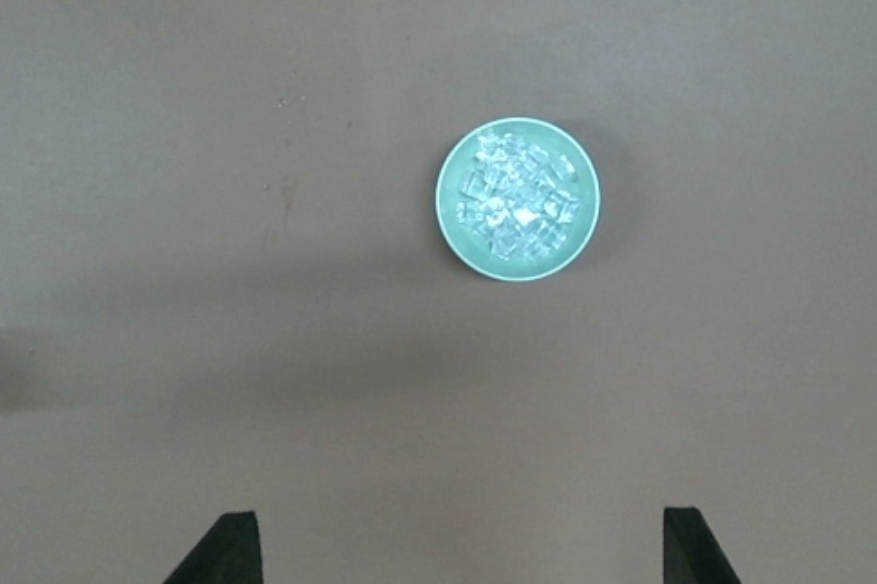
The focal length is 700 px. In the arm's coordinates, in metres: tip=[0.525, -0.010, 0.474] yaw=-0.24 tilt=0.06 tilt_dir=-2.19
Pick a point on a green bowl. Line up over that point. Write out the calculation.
Green bowl: at (474, 248)
Where the gripper would land: (502, 249)
Gap right in the picture ≈ -0.023 m
Gap up in the picture ≈ 0.002 m
Picture right, in the arm's axes = (cos(yaw), sin(yaw)) = (cos(-0.24), sin(-0.24)) = (0.971, -0.238)
Picture up, in the arm's axes = (-sin(yaw), cos(yaw)) = (0.238, 0.971)
Move = gap right × picture right + gap up × picture up = -0.023 × (0.971, -0.238) + 0.002 × (0.238, 0.971) = (-0.022, 0.007) m
Target = tip + move = (0.525, -0.010) + (-0.022, 0.007) = (0.503, -0.003) m
Distance to move = √((-0.022)² + 0.007²) = 0.023 m
Already lined up (within 0.02 m)? 0.023 ≥ 0.02, so no
